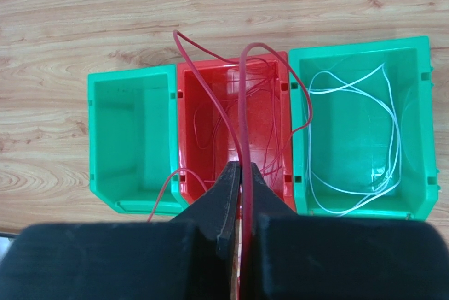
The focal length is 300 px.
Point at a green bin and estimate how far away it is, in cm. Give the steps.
Pixel: (132, 95)
Edges: (131, 70), (135, 213)
Size in the image = sqrt((135 - 131)^2 + (213 - 70)^2) = 143 px
Physical size ≈ 18.0 cm
Distance = focal length * physical size / size in the image = 300 * 18.0 / 143 = 37.8 cm
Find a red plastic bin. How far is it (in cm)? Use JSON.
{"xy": [205, 141], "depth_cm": 36.3}
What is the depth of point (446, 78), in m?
0.314
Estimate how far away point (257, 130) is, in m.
0.372
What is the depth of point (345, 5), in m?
0.345
